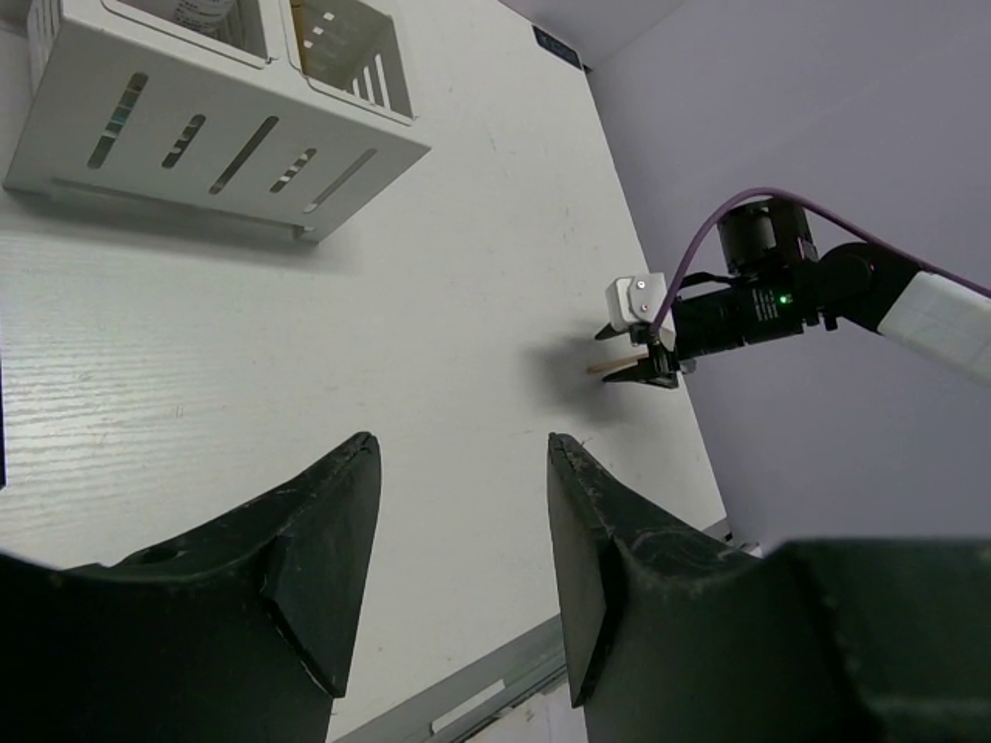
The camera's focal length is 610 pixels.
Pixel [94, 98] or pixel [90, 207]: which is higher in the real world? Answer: pixel [94, 98]
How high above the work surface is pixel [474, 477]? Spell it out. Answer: zero centimetres
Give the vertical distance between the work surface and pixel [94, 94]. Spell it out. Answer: nine centimetres
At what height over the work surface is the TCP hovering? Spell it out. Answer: twenty-five centimetres
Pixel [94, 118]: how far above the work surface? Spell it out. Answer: eight centimetres
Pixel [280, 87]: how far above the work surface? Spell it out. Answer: thirteen centimetres
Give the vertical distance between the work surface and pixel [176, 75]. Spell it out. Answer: twelve centimetres
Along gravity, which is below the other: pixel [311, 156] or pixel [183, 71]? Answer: pixel [311, 156]
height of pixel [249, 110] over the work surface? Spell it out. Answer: eleven centimetres
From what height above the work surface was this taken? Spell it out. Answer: thirty-five centimetres
